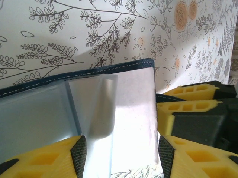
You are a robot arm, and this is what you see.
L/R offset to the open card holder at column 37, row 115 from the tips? left 0.059 m
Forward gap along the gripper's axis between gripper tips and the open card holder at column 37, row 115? 0.012 m
